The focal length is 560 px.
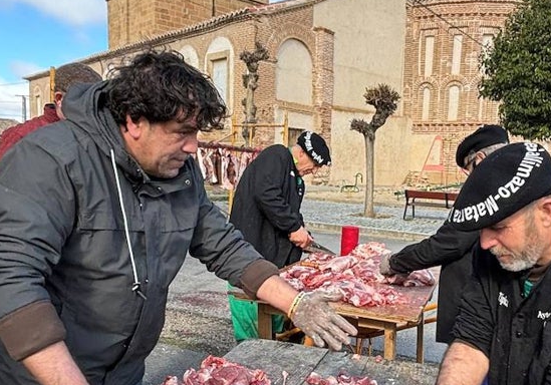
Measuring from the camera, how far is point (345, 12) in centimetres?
2733

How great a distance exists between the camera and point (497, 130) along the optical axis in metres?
3.50

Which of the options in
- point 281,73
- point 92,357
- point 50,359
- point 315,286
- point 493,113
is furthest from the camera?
point 493,113

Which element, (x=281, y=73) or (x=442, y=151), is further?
(x=442, y=151)

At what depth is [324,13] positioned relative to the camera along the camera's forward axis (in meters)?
26.3

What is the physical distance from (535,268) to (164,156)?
1318mm

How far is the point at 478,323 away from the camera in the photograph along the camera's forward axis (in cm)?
199

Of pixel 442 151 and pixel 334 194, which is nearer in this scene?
pixel 334 194

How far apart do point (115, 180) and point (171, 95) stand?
1.19 feet

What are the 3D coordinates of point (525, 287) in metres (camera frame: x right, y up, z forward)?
(0.84, -0.32, 1.78)

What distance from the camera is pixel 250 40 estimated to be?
24313mm

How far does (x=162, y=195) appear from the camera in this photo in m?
2.16

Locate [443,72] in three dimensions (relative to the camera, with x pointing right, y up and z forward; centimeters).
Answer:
(935, 663, 3039)

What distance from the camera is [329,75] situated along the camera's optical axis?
2665cm

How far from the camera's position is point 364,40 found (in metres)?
28.5

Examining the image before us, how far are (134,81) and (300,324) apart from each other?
1.23 meters

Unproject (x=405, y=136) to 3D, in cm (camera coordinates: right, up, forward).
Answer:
(751, 317, 3135)

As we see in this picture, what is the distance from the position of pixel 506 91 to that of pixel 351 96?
14581 mm

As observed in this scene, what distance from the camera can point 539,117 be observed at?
13457 mm

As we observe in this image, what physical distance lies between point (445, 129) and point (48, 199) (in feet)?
101

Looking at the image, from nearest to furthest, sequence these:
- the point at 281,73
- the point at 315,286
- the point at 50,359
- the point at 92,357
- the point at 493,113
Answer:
the point at 50,359 → the point at 92,357 → the point at 315,286 → the point at 281,73 → the point at 493,113

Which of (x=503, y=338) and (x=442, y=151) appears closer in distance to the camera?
(x=503, y=338)

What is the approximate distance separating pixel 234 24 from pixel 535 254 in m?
24.7
